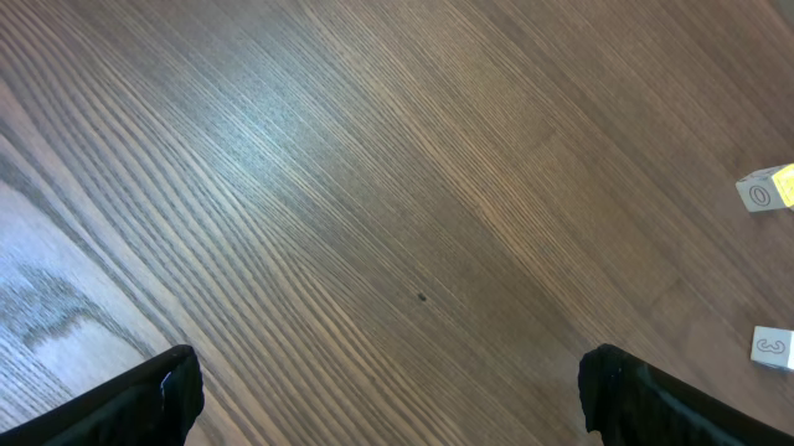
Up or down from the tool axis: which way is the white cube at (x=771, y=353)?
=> Down.
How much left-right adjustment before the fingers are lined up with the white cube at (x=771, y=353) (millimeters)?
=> 311 millimeters right.
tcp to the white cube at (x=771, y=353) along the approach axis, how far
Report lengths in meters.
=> 0.181 meters.
